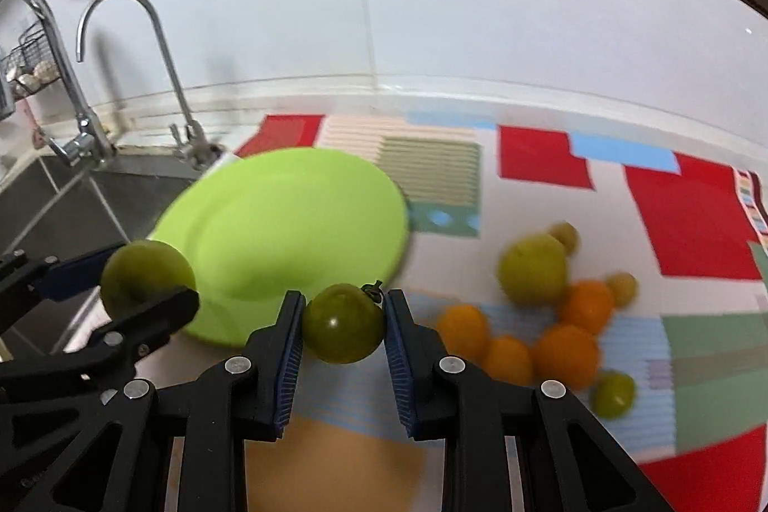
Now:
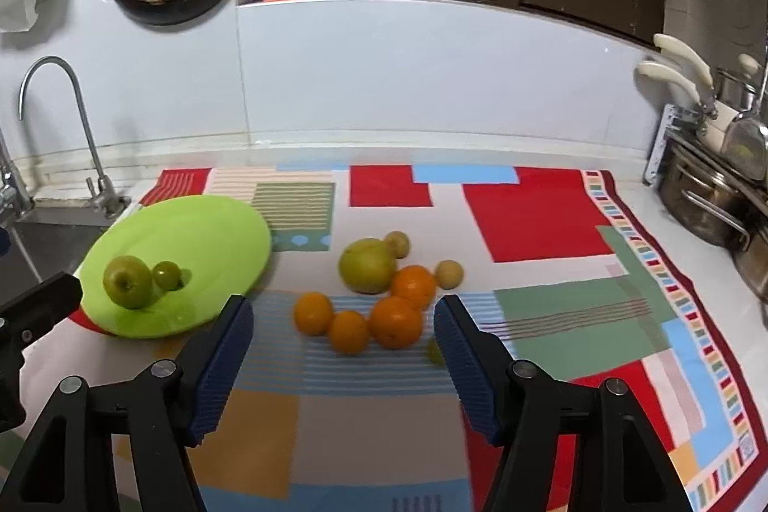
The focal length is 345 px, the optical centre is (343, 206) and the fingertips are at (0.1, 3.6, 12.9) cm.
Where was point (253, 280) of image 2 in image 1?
[386, 270]
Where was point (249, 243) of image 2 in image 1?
[378, 218]
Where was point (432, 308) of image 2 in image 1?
[606, 334]
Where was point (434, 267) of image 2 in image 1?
[605, 278]
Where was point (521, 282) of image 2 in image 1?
[686, 308]
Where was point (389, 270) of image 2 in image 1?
[563, 280]
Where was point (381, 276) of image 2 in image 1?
[555, 287]
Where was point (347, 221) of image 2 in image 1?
[499, 199]
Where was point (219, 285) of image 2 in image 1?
[339, 274]
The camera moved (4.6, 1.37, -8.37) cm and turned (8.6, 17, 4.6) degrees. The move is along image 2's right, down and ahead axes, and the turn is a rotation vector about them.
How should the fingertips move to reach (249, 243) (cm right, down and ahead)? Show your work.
In image 1: (378, 218)
Lens distortion: small
Without the rotation = (378, 218) rotated by (-8.6, -17, -4.6) degrees = (277, 273)
Shift in y = 273 - 243 = 30 px
Pixels from centre = 273 - 206 = 67 px
Depth = (focal length * move down - pixels from centre * move ahead) / shift = (345 * 1.37 - 67 * (-8.37)) / 30 = (472.65 - (-560.79)) / 30 = 1033.44 / 30 = 34.4 cm
Right of the camera: about -9.6 cm
Down from the camera: about 3.8 cm
From the fingertips = (right, down, depth) - fingertips = (-9.6, 3.8, 34.4) - (0.1, 3.6, 12.9) = (-9.7, 0.2, 21.5) cm
Between the fingers? no
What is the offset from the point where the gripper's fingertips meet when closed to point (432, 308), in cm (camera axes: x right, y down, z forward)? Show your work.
In image 1: (606, 334)
Lens distortion: too large to triangulate
Depth by eye: about 28.7 cm
Right of the camera: about 7.8 cm
Down from the camera: about 8.9 cm
From the fingertips = (right, down, depth) - fingertips = (7.8, 8.9, 28.7) - (0.1, 3.6, 12.9) = (7.7, 5.3, 15.8) cm
Between the fingers? no
